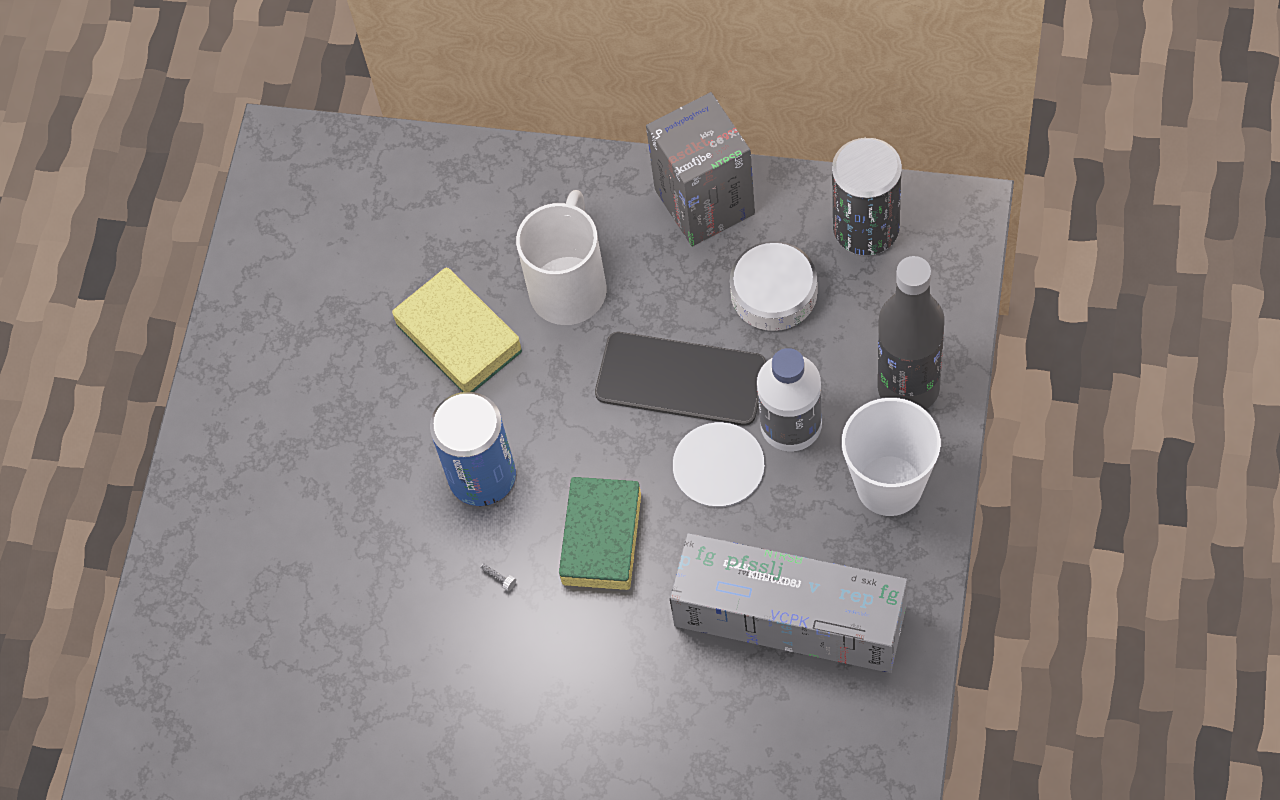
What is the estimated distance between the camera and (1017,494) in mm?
3372

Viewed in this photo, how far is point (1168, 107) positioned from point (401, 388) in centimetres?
153.0

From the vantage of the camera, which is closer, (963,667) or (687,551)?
(687,551)

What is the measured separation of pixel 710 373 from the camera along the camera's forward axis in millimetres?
2478

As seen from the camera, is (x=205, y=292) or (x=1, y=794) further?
(x=1, y=794)

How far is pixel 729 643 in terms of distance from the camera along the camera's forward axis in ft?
7.76

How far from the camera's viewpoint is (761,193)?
2.57 metres

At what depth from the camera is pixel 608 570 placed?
93.53 inches

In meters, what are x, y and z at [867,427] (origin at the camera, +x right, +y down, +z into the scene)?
(0.211, 0.026, 2.378)

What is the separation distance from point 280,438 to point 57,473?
1096 mm

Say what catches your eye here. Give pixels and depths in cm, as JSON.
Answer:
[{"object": "sponge", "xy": [457, 331], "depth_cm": 249.4}, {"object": "phone", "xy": [679, 378], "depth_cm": 247.8}]

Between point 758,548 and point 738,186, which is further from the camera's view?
point 738,186

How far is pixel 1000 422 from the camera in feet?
11.22

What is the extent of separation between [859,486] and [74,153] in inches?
69.07

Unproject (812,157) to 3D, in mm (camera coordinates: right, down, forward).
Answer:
(215, -303, 3196)

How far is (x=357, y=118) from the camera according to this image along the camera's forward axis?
2646mm

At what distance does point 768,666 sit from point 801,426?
0.746 ft

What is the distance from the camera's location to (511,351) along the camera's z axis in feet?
8.18
